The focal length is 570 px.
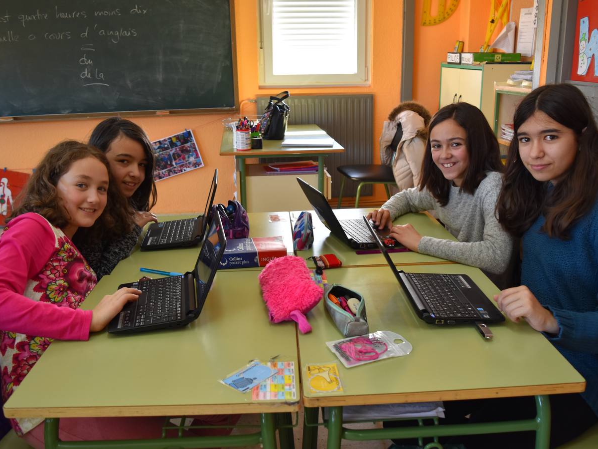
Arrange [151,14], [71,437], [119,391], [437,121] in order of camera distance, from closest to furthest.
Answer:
[119,391], [71,437], [437,121], [151,14]

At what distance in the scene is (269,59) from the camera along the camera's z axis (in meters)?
4.48

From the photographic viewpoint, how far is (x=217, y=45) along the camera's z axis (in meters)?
4.37

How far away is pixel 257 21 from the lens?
4.38 metres

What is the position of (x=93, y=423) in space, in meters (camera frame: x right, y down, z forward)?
(-0.45, 0.44, 1.27)

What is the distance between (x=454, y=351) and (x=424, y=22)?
3879 millimetres

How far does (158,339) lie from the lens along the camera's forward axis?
1.27m

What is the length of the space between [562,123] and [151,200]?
3558 millimetres

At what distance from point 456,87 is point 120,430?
3533 mm

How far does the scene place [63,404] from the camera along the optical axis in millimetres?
1036

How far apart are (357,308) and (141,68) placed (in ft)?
11.8

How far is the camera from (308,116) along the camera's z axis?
182 inches

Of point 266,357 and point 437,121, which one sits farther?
point 437,121

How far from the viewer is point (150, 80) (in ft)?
14.4

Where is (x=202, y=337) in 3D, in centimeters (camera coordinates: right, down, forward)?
(-22, 25, 127)

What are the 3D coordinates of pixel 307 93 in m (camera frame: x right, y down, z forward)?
(0.07, -1.05, 4.59)

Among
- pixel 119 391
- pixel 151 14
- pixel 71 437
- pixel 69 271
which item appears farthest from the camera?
pixel 151 14

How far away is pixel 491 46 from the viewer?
4.19 meters

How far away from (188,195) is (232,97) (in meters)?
0.91

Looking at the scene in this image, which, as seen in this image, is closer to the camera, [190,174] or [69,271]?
[69,271]

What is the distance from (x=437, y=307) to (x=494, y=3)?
359cm

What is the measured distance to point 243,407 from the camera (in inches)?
40.1
